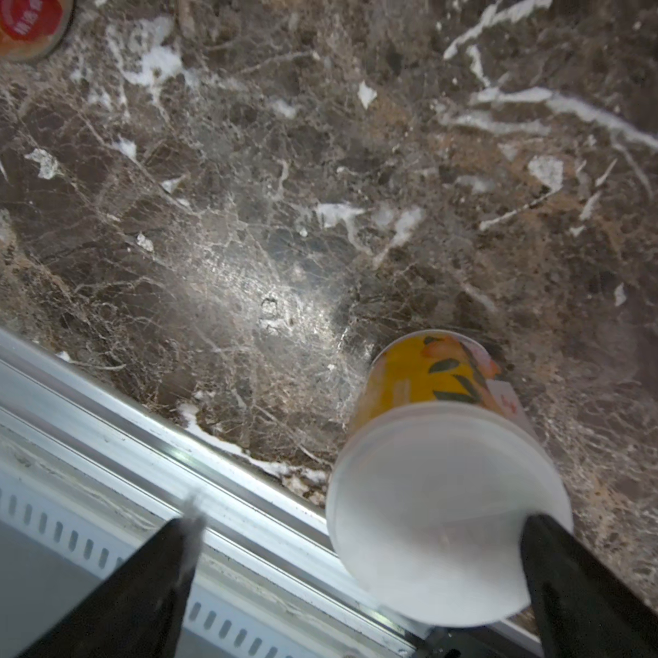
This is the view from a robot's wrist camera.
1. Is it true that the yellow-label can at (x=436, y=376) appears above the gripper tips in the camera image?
yes
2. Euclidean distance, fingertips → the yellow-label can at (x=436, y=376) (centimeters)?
4.9 centimetres
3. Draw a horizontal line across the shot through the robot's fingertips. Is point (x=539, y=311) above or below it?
above
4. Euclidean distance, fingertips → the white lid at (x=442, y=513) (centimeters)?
2.4 centimetres
